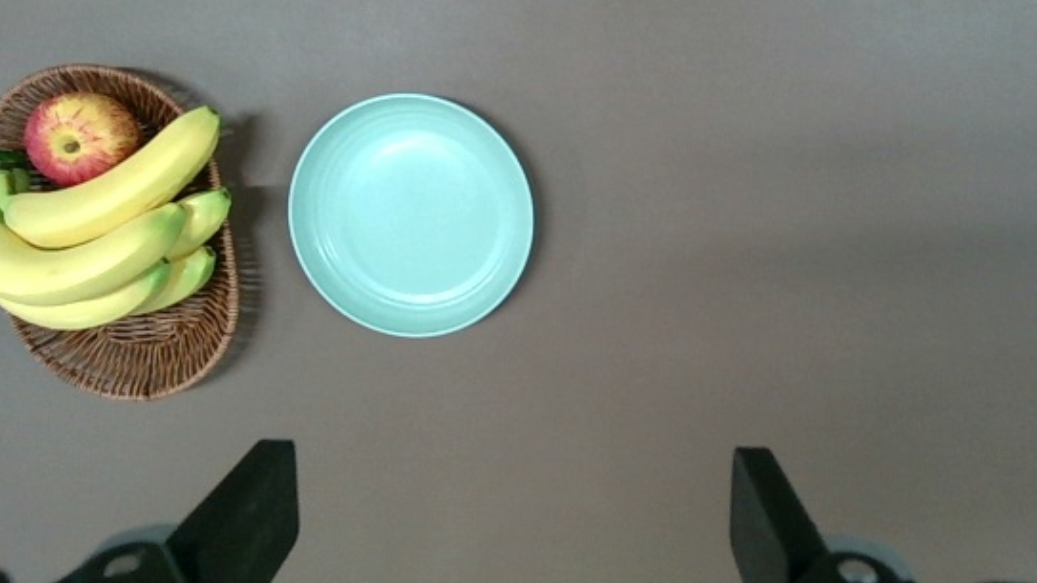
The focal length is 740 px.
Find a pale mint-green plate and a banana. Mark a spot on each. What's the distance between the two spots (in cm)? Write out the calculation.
Pale mint-green plate: at (409, 195), depth ≈ 61.2 cm
Banana: at (73, 215), depth ≈ 53.5 cm
Difference in the image plane ≈ 23.1 cm
Depth difference = 61.2 − 53.5 = 7.7 cm
Distance = √(difference in the image plane² + depth difference²) = √(23.1² + 7.7²) = 24.3 cm
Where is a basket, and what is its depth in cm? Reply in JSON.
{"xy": [138, 358], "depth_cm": 63.7}
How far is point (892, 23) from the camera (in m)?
0.576
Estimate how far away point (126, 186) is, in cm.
53.5
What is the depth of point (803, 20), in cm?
57.8
